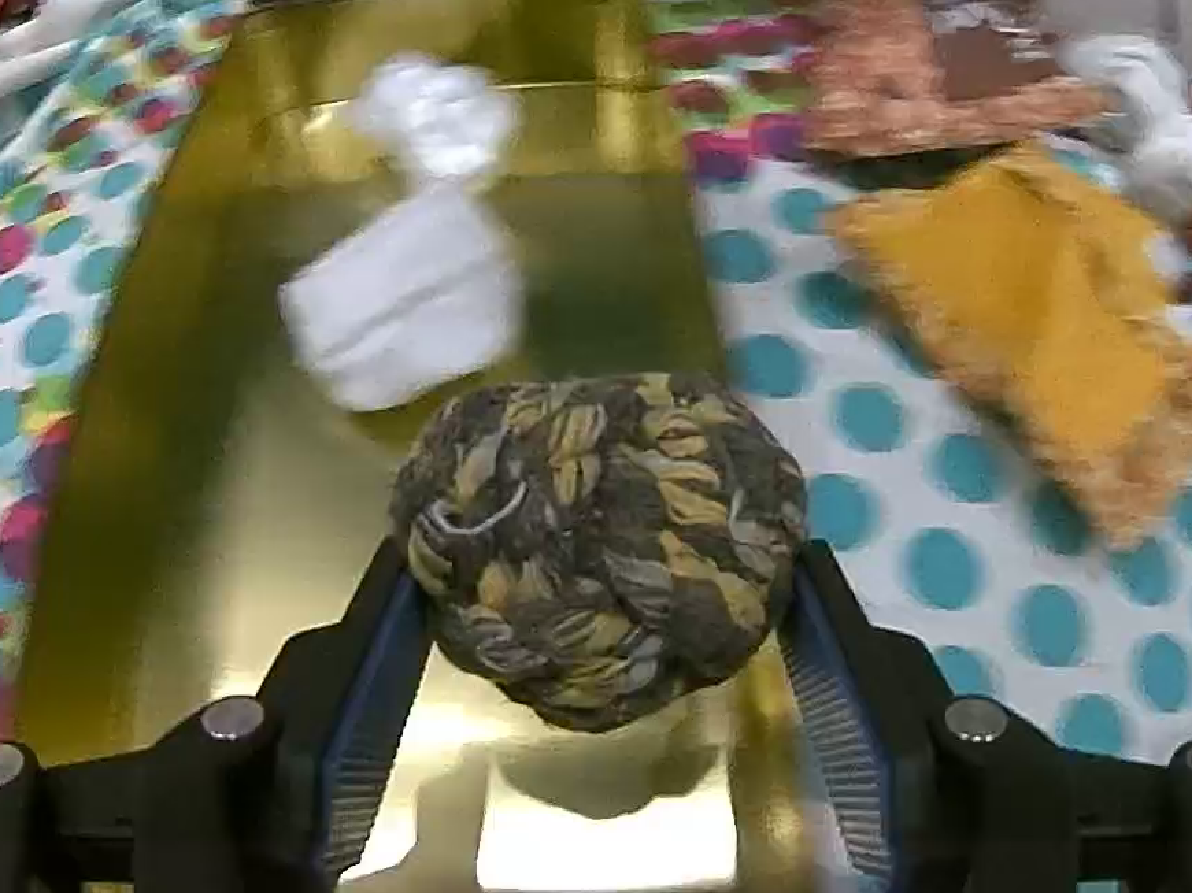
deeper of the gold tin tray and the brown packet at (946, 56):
the brown packet
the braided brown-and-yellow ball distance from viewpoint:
100 mm
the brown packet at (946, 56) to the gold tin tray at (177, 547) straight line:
316 mm
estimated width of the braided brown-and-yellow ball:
53 mm
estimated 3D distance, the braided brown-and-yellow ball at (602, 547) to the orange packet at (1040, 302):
180 mm
